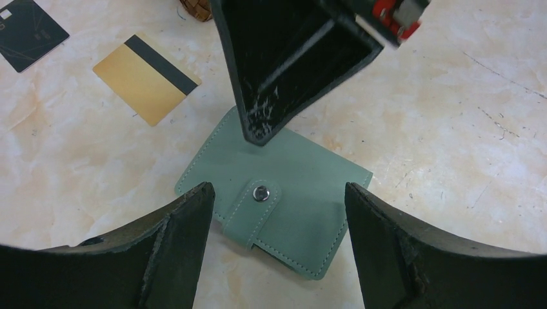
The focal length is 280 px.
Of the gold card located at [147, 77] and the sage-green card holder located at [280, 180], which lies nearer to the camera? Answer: The sage-green card holder, I think.
